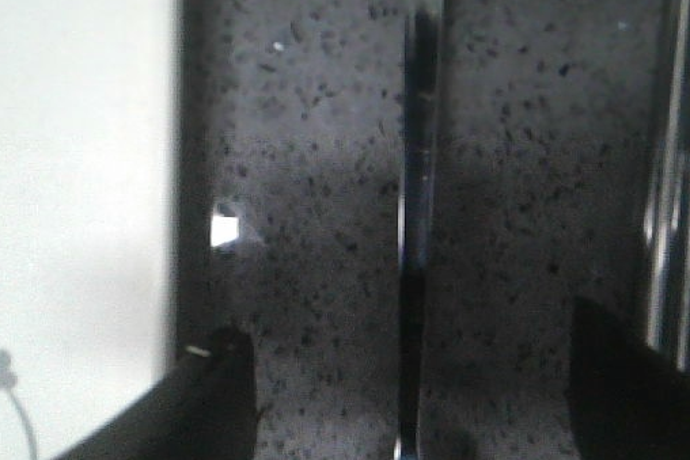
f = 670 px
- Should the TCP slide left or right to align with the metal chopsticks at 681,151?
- Right.
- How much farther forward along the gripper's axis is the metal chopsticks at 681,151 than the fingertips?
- About 1.5 inches.
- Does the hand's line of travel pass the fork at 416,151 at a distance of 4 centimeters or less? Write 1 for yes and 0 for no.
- 1
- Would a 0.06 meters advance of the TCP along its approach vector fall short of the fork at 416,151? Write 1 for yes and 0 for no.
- 0
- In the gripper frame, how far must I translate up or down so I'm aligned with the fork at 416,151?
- Up 1.2 inches.
